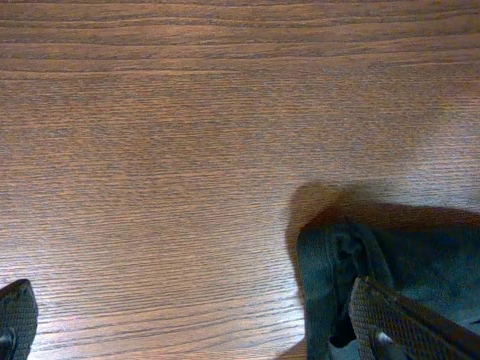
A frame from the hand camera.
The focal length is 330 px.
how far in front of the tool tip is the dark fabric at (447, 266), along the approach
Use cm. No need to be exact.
About 8 cm.
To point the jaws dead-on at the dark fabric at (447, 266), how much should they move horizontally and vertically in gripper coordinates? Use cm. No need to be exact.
15 cm to the right and 6 cm down.
